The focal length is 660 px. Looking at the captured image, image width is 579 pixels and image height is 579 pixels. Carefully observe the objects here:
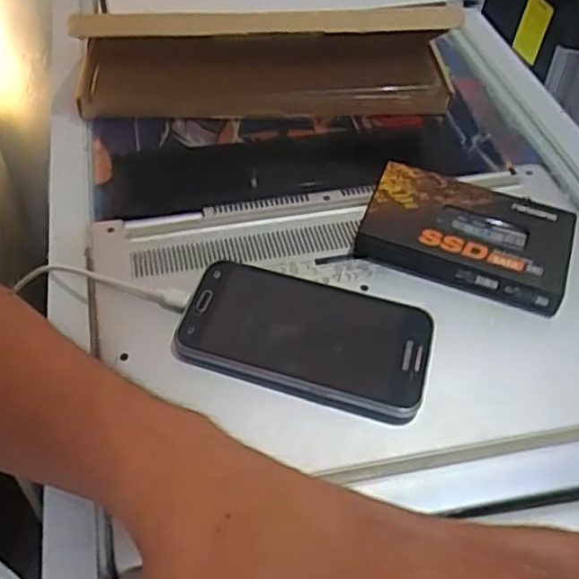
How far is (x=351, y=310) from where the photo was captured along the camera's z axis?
369mm

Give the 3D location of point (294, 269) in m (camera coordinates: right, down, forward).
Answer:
(0.002, -0.012, 0.389)

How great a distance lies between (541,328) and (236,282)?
168mm

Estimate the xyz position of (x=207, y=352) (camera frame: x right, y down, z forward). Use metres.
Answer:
(-0.044, 0.033, 0.344)

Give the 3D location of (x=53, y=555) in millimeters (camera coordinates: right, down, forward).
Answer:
(-110, 123, 302)

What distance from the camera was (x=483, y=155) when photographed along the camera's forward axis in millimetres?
508

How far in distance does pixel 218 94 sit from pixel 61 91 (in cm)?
12.4

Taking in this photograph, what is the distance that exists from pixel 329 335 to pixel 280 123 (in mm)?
210

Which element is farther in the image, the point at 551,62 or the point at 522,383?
the point at 551,62

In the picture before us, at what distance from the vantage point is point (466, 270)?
385 mm

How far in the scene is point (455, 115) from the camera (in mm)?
522

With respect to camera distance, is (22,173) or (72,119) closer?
(72,119)

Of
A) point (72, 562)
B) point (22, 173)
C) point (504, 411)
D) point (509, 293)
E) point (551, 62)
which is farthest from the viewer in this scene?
point (22, 173)

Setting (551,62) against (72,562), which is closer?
(72,562)

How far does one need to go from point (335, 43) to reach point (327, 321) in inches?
12.02

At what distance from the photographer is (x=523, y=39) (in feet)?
2.947

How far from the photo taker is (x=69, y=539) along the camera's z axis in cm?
30.6

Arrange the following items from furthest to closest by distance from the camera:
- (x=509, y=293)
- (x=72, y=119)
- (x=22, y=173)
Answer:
(x=22, y=173) > (x=72, y=119) > (x=509, y=293)

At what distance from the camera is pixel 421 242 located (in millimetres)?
390

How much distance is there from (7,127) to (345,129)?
0.763m

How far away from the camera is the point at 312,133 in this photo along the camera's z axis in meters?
0.498

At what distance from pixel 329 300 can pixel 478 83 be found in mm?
319

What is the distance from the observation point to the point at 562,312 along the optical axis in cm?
38.0
